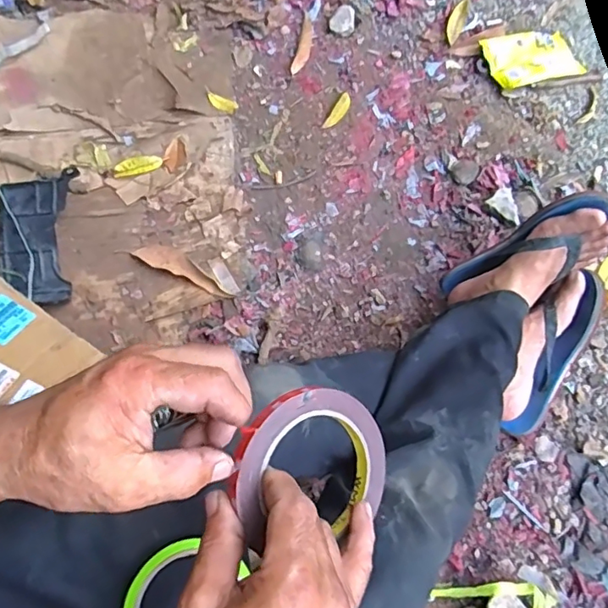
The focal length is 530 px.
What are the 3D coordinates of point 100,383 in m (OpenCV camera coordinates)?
(-0.095, 0.037, 0.246)

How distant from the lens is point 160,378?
247 mm

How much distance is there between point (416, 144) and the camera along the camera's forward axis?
0.94 m

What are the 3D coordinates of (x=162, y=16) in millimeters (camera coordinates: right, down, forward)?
(-279, -565, 1038)

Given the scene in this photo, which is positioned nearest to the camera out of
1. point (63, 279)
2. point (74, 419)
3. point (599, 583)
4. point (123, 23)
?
point (74, 419)

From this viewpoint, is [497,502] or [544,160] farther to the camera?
[544,160]

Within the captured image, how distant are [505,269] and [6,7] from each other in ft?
3.59

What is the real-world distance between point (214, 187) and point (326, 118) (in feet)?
0.81

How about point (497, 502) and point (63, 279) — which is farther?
point (63, 279)

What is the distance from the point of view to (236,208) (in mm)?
885

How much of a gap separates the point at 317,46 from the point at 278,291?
53.6 centimetres

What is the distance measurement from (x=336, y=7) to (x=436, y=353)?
0.81m

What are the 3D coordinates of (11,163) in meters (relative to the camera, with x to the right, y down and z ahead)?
(-0.490, -0.235, 0.885)

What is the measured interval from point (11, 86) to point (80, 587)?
2.928 feet

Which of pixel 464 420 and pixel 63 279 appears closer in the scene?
pixel 464 420

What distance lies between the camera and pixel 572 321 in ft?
2.33

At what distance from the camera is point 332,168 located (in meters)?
0.93

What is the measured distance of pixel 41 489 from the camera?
0.803 feet

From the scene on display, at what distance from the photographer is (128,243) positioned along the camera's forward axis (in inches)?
33.53

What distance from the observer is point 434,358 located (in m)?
0.61

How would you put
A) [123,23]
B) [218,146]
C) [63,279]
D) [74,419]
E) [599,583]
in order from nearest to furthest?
[74,419] → [599,583] → [63,279] → [218,146] → [123,23]

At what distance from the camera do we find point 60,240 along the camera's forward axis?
838 millimetres

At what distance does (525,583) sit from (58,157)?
3.116ft
